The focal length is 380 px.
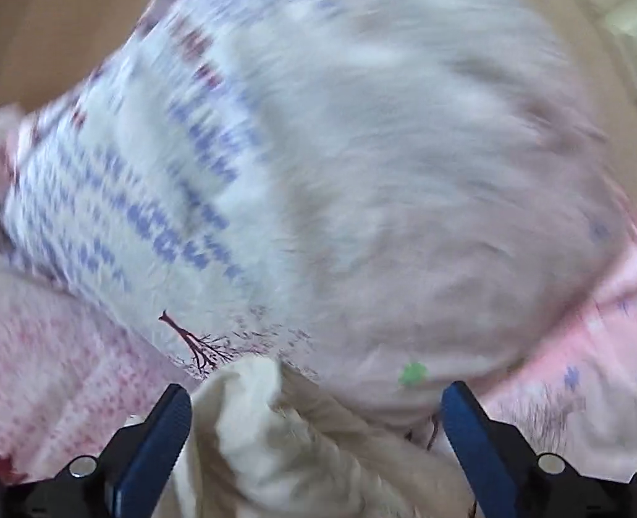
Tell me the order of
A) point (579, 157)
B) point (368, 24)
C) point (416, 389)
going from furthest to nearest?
point (416, 389), point (579, 157), point (368, 24)

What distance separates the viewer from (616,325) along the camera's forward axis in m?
0.315

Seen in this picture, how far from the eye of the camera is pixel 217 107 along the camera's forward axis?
205 millimetres

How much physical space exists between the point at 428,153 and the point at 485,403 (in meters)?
0.290

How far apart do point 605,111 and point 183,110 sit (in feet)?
1.188

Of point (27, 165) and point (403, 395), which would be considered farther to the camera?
point (403, 395)

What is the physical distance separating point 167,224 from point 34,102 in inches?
12.55

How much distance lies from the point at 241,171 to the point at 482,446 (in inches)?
7.25

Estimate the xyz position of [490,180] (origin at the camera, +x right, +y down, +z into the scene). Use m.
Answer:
(0.113, -0.053, 0.230)

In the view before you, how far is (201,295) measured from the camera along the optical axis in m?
0.224

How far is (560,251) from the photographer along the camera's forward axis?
0.266 metres

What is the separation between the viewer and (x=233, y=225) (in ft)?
0.713

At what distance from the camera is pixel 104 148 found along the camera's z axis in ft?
0.662

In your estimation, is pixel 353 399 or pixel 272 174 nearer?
pixel 272 174

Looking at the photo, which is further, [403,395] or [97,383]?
[403,395]

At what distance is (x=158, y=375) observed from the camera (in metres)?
0.241

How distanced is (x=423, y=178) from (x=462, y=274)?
3.02 inches

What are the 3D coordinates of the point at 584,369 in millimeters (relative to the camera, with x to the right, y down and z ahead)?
(294, 115, 331)

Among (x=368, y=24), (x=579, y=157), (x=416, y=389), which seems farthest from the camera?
(x=416, y=389)

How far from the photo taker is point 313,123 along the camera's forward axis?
0.209 metres

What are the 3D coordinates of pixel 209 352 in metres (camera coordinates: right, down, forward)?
(-0.072, 0.061, 0.238)

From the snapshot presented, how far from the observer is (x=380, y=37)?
0.197 metres

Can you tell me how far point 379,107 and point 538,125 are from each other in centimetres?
11.4
